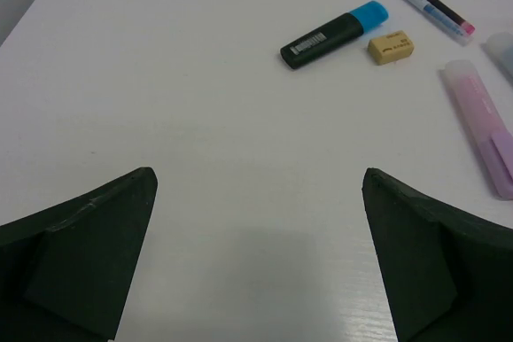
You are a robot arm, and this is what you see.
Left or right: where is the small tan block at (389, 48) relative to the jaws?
Right, judging by the image.

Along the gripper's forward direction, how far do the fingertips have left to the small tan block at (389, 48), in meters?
Close to 0.159 m.

